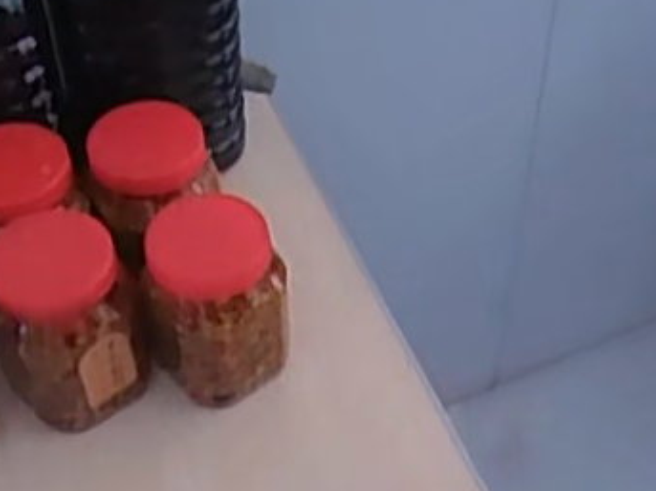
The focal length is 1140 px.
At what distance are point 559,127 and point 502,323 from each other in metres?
0.345

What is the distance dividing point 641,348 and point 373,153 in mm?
519

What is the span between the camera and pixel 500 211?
5.083 ft

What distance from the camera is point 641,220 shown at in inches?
64.69

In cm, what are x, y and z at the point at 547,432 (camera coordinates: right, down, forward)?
(30.0, 25.6, 153.4)

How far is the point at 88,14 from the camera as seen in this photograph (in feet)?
2.307

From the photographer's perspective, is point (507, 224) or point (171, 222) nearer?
point (171, 222)

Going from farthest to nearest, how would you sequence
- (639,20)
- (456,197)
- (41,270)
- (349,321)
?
(456,197), (639,20), (349,321), (41,270)

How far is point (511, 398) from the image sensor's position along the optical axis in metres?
1.621

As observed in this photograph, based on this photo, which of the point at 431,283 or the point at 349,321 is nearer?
the point at 349,321

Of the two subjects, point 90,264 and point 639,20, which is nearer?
point 90,264

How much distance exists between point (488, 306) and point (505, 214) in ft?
0.517

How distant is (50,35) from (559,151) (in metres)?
0.926

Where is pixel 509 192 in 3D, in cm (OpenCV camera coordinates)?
(24.7, -7.3, 153.3)

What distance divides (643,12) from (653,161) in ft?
0.908

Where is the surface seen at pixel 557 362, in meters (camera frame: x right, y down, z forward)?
(0.346, 0.176, 1.695)

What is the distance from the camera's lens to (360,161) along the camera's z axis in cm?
144.1

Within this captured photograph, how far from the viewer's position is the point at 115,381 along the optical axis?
2.290ft

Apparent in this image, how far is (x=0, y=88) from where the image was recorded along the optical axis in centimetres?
73.1

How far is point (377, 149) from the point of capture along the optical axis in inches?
57.76

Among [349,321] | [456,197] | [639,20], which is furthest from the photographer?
[456,197]

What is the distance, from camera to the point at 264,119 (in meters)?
0.932

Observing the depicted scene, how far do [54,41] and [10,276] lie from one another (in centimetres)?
15.8
